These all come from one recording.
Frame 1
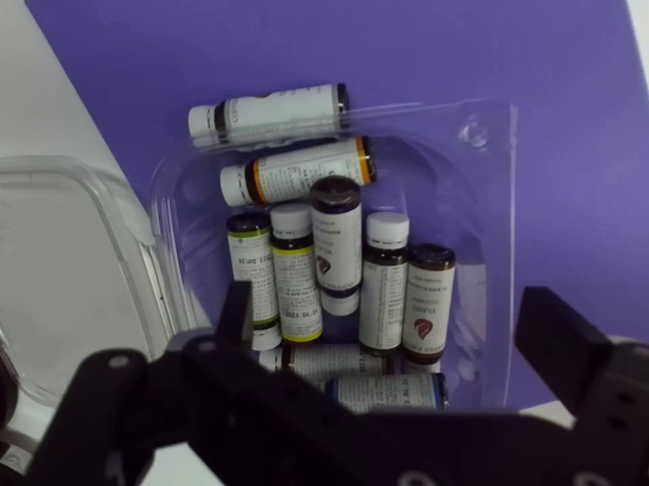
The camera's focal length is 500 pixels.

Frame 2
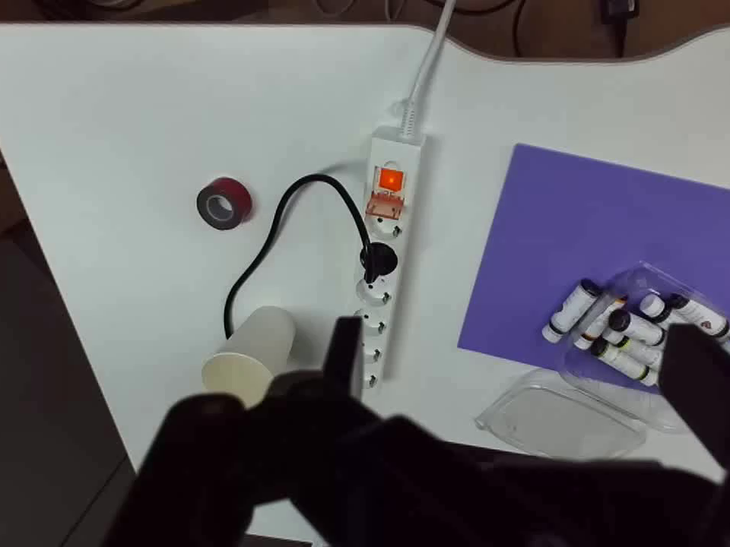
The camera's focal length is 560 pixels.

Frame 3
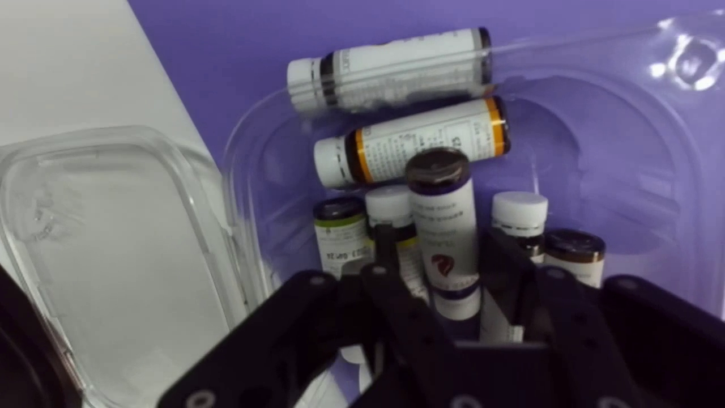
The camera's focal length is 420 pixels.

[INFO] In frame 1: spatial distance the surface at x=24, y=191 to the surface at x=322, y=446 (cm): 28.4
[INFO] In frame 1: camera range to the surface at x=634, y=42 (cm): 23.2
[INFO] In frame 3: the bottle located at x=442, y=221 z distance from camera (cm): 16.1
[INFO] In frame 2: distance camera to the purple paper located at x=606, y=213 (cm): 53.6
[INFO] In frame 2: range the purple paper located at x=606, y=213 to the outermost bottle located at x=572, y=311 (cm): 11.0
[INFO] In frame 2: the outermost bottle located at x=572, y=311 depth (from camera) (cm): 57.7
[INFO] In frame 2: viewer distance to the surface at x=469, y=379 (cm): 68.8
